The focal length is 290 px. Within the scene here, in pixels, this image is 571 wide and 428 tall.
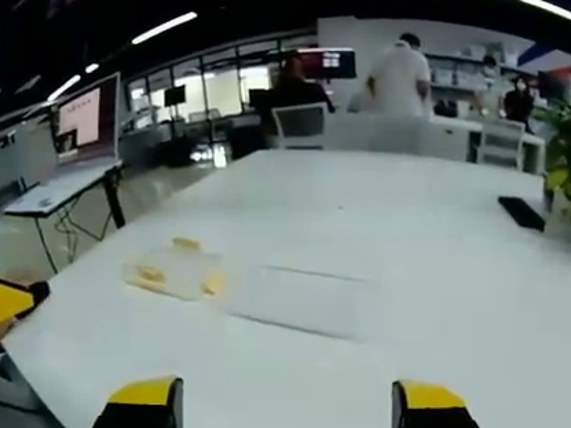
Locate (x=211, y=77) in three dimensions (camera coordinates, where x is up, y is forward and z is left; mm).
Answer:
(2853, 5427, 1491)

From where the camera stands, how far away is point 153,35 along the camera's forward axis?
4.51 metres

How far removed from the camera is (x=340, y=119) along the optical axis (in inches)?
46.46

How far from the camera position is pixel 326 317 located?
32.2 centimetres

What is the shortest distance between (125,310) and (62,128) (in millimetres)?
747

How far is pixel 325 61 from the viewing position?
305.9cm

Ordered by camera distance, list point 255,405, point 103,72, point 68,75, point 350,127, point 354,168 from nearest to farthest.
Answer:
point 255,405, point 354,168, point 350,127, point 68,75, point 103,72

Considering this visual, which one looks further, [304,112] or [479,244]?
[304,112]

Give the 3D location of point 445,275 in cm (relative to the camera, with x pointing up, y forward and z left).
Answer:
(-8.2, 36.7, -23.0)

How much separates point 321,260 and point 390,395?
0.24 metres

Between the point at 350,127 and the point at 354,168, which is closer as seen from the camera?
the point at 354,168

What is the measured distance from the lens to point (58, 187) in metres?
0.59

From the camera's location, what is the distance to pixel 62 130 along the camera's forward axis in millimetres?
719

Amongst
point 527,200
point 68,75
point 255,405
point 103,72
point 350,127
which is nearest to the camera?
point 255,405

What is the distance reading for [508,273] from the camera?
0.35 m

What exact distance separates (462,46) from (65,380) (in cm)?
635.4

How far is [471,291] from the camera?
0.33m

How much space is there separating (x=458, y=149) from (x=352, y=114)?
6.239 ft

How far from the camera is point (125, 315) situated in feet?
1.14

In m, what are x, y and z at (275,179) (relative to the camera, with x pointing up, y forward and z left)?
(0.101, 0.852, 0.028)

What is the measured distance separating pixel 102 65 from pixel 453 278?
274.20 inches

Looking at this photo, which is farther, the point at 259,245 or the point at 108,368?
the point at 259,245

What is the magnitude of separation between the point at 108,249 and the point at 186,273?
0.834 feet
